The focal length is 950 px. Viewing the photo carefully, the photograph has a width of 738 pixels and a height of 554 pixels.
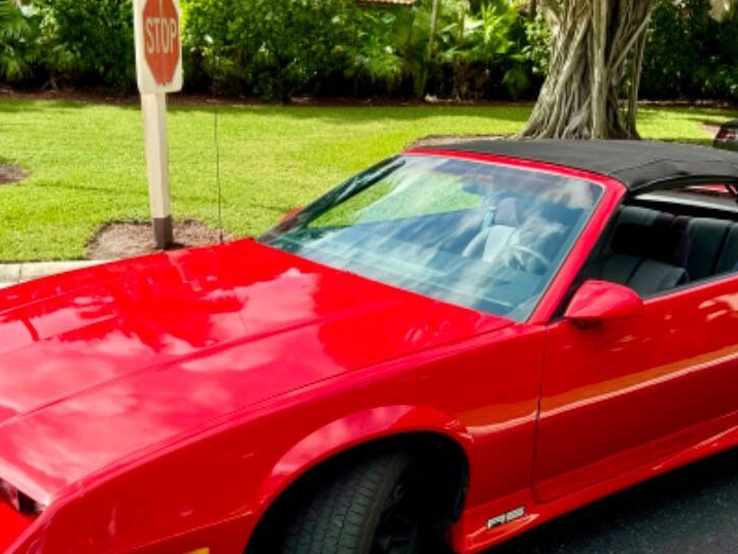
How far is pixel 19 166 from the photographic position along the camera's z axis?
1134cm

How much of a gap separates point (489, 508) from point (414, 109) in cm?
1665

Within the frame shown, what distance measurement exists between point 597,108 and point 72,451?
42.4ft

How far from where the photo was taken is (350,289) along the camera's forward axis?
3298mm

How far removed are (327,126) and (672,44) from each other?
11.1 m

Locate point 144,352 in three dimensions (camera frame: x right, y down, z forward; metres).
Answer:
(-0.66, 0.22, 2.77)

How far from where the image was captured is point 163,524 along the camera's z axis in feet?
7.41

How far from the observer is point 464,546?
2926 millimetres

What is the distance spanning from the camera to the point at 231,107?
18012 mm

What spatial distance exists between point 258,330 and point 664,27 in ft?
73.6

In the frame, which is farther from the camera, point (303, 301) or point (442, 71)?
point (442, 71)

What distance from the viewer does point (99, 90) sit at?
19381 mm

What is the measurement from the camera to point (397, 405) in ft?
8.77

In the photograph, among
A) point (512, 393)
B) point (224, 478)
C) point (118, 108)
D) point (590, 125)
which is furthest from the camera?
point (118, 108)

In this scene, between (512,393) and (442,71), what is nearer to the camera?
(512,393)

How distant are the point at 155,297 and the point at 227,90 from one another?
54.2 feet

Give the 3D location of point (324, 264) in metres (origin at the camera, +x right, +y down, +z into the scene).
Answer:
(-0.17, -0.05, 3.60)

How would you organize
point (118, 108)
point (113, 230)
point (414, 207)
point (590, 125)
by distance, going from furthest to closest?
point (118, 108) > point (590, 125) > point (113, 230) > point (414, 207)

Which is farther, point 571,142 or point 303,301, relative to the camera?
point 571,142

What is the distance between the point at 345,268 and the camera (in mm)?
3538

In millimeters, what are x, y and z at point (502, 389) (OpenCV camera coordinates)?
(419, 353, 2931)

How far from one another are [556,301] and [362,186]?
128 cm

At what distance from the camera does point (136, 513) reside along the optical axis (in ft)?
7.31
